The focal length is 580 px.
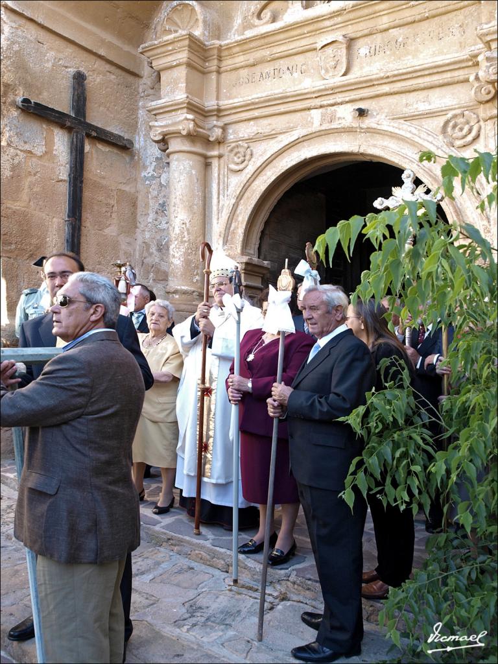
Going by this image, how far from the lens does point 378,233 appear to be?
83.7 inches

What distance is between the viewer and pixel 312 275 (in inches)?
135

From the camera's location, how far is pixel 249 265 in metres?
6.32

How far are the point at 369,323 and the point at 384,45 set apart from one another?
345 cm

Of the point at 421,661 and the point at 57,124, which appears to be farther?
the point at 57,124

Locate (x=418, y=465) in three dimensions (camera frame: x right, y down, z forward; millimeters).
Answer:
(713, 563, 2438)

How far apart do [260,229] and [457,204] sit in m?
2.25

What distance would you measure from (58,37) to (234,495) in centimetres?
545

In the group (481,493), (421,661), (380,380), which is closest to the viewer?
(481,493)

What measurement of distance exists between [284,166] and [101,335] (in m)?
4.24

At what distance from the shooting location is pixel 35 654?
2709 millimetres

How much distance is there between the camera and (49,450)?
7.00ft

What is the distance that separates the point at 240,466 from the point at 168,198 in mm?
3923

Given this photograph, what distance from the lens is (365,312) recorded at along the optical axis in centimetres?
335

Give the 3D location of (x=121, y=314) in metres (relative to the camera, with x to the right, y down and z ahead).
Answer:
(-0.71, -0.10, 3.23)

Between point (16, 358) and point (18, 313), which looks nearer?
point (16, 358)

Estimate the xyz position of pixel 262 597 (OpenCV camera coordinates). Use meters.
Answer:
(0.07, 1.34, 2.93)

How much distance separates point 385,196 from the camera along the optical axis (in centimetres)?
946

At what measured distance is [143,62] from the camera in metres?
7.14

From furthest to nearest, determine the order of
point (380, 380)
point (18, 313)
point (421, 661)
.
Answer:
point (18, 313), point (380, 380), point (421, 661)

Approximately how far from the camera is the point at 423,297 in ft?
6.72

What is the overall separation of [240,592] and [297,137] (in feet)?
14.2

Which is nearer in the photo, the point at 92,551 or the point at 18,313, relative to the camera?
the point at 92,551
